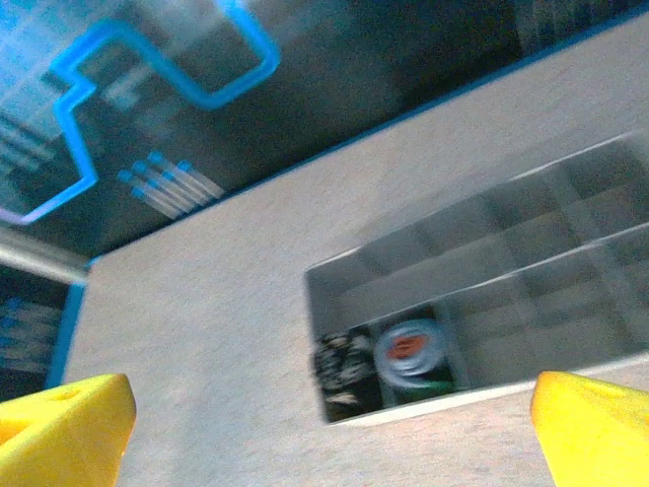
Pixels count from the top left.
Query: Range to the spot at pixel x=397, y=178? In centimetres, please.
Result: Maybe 50.3 centimetres.
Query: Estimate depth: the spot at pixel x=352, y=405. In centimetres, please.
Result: It's roughly 32.9 centimetres from the lens.
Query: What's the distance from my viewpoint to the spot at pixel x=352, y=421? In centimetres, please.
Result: 33.1 centimetres from the camera.
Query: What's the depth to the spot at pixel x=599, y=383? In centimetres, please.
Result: About 8.4 centimetres.
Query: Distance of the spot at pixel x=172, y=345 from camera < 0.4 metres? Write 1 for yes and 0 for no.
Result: 0
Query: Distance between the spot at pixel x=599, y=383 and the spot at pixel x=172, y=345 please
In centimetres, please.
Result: Roughly 60.5 centimetres.
